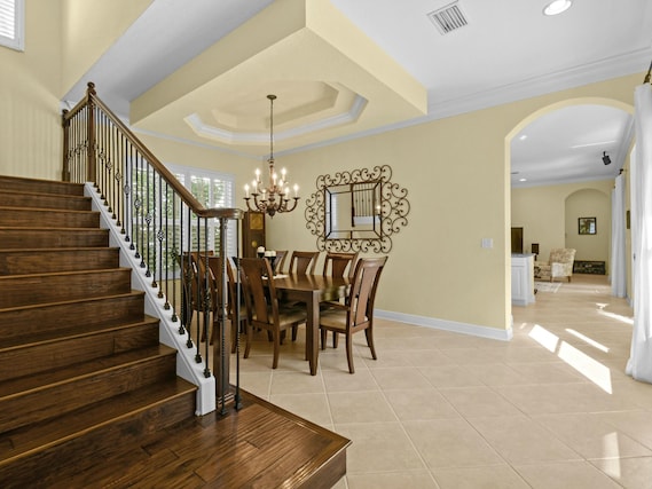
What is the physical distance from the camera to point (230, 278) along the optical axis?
3.04 metres

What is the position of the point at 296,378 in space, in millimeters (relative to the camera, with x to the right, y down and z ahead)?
(-255, 1127, 2861)

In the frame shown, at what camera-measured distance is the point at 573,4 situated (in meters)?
2.68

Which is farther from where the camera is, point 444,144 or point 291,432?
point 444,144

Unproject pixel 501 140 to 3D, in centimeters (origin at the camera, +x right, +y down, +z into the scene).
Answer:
(199, -119, 399)

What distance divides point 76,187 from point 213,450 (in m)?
2.84

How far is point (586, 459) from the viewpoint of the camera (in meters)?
1.91

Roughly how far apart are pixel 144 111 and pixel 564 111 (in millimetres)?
5547

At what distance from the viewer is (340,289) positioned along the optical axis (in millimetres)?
3345

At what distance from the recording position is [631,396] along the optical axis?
2620 millimetres

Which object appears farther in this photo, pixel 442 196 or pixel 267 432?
pixel 442 196

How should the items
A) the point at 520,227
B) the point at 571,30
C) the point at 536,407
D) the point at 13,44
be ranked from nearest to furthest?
1. the point at 536,407
2. the point at 571,30
3. the point at 13,44
4. the point at 520,227

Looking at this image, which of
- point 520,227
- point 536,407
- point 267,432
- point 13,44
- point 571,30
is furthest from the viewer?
point 520,227

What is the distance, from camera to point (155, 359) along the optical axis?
6.61 feet

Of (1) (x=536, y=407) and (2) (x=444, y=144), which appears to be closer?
(1) (x=536, y=407)

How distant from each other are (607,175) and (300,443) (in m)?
10.9

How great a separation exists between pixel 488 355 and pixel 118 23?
15.3 feet

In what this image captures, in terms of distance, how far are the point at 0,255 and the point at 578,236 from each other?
1288 centimetres

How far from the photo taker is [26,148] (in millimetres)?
3907

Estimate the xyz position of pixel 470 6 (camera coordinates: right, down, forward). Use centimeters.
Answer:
(111, -184, 269)

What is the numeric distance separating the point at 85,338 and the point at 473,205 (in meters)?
4.03

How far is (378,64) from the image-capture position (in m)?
3.26

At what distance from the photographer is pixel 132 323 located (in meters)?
2.20
